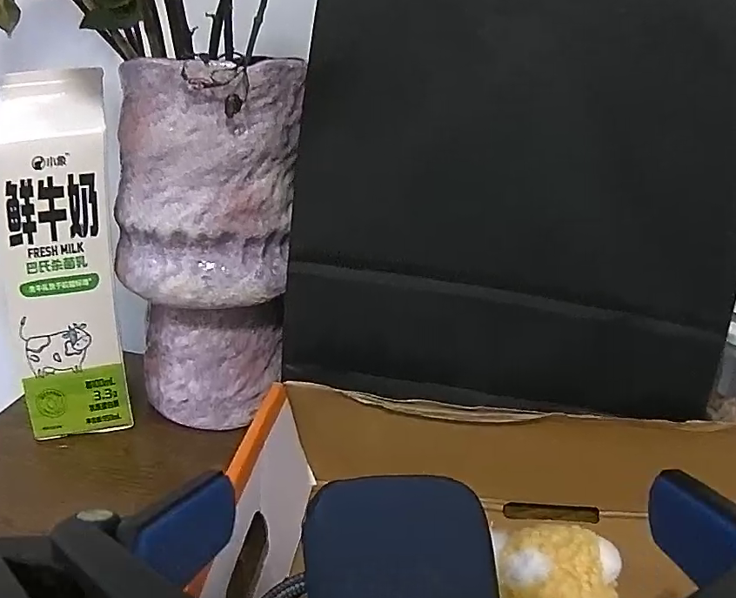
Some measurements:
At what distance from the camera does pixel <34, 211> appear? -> 35.0 cm.
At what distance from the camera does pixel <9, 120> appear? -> 33.7 cm.
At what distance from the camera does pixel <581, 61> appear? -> 30.7 cm.
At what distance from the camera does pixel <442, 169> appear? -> 34.3 cm.
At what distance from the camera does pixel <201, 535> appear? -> 12.2 cm.
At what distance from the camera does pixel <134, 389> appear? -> 46.6 cm.
